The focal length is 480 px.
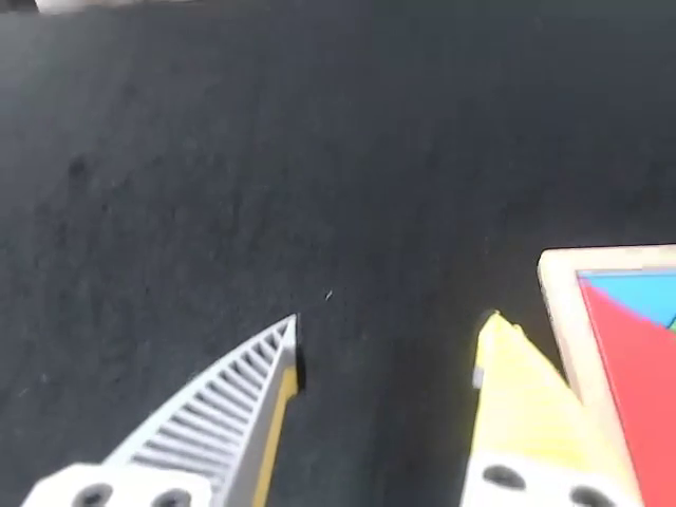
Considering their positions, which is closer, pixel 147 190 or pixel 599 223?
pixel 599 223

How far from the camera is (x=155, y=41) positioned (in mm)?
335

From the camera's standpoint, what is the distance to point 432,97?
0.880 ft

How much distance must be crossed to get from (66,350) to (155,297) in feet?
0.137

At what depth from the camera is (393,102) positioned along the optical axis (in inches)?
10.62

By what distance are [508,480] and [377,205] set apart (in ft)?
0.544

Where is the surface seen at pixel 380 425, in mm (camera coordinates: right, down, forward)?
(20, 64, 174)

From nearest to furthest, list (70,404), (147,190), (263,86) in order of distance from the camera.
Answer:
(70,404) → (147,190) → (263,86)

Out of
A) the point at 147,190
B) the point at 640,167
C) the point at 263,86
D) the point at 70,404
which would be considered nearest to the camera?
the point at 70,404

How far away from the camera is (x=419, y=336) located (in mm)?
191

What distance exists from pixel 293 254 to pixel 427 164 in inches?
3.25

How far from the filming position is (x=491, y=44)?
0.288 meters

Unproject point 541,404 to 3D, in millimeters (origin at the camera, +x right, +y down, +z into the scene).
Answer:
(41, 30, 92)

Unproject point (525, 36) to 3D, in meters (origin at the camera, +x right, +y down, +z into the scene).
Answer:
(0.119, -0.126, 0.289)

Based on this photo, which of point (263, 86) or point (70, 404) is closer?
point (70, 404)

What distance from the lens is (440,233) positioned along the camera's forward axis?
0.217 m

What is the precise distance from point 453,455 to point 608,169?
0.153 meters

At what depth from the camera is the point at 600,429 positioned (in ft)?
0.517

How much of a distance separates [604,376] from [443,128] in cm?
14.3

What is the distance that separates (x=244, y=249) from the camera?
225 mm

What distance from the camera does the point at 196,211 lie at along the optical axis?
0.793ft

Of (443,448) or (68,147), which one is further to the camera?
(68,147)

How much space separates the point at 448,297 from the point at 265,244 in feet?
0.283
